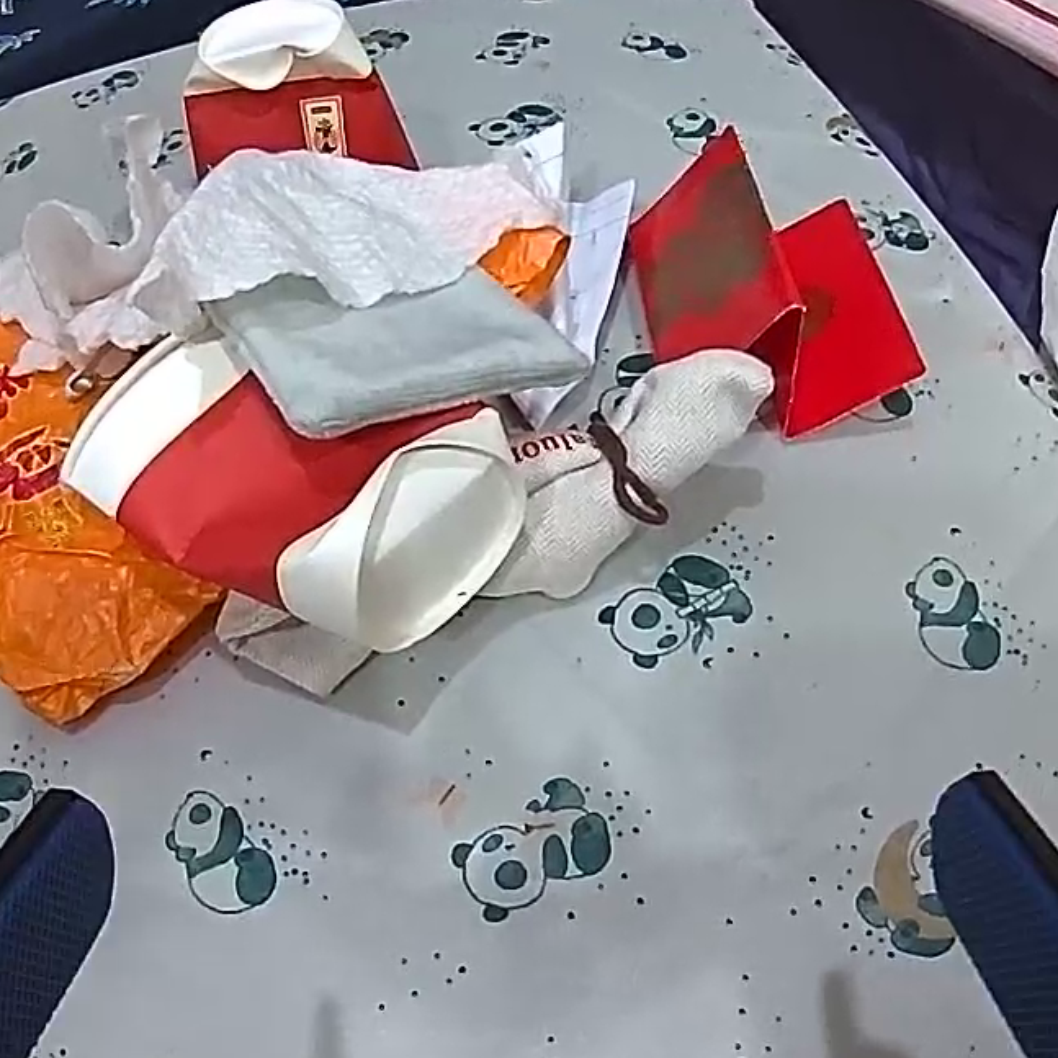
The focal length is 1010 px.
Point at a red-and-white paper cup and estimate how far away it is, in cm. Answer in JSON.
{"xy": [368, 533], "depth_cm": 19.1}
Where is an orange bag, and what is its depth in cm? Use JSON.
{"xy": [61, 600], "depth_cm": 24.0}
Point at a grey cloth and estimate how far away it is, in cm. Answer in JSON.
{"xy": [342, 372], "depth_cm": 20.5}
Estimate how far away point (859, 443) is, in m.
0.28
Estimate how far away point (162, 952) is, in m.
0.20
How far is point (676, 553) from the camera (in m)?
0.26
